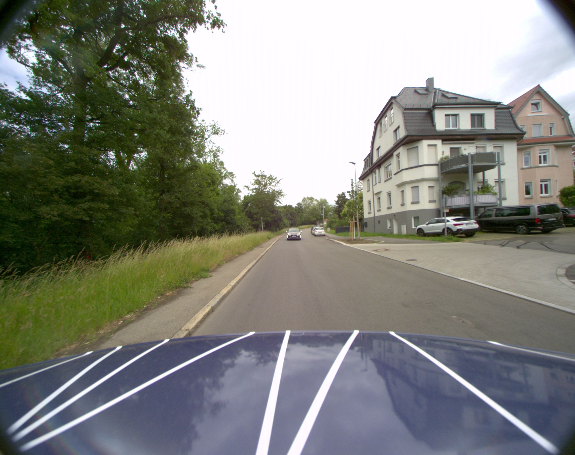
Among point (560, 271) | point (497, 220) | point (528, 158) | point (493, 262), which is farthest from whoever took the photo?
point (528, 158)

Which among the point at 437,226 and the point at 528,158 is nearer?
the point at 437,226

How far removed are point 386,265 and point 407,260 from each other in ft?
4.75

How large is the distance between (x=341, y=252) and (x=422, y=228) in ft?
29.7

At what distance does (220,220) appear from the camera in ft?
97.1

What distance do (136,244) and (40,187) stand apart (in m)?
11.2

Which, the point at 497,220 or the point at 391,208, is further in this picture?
the point at 391,208

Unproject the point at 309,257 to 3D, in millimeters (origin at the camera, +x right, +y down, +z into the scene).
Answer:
(1134, 1510, 11054)

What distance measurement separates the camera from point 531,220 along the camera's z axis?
12743 mm

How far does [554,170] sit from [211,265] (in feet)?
119

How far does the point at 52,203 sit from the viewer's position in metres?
7.21

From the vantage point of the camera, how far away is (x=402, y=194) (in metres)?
20.7

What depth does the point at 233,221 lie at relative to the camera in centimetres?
2966

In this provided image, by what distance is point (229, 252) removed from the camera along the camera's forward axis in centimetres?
1153

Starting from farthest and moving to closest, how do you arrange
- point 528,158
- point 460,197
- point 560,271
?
point 528,158, point 460,197, point 560,271

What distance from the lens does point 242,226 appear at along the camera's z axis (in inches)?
1450

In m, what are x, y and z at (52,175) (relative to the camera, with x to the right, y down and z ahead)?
(-8.84, -2.02, 7.55)

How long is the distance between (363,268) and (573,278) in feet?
16.6

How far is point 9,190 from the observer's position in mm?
7965

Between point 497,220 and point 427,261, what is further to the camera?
point 497,220

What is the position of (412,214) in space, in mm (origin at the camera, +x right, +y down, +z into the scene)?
(11902, -1416, 19333)

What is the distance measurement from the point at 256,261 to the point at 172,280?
14.8 feet

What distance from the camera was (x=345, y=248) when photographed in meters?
14.7
